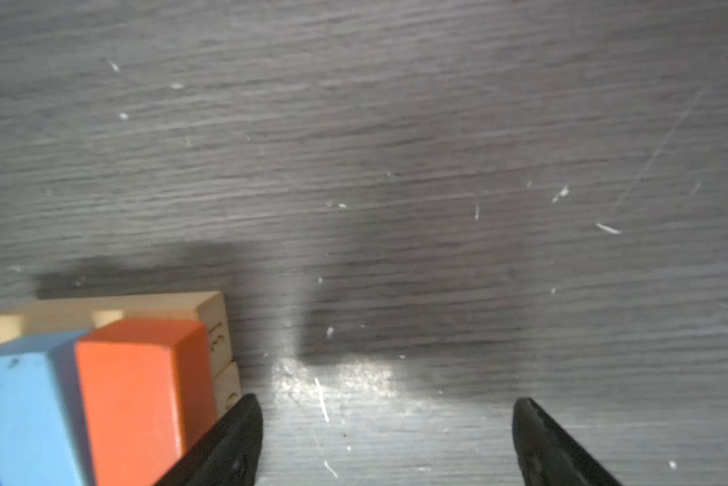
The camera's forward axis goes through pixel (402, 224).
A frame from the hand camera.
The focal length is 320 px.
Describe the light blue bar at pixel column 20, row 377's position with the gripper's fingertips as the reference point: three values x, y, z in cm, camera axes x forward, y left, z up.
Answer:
(-0.3, 10.7, 1.1)
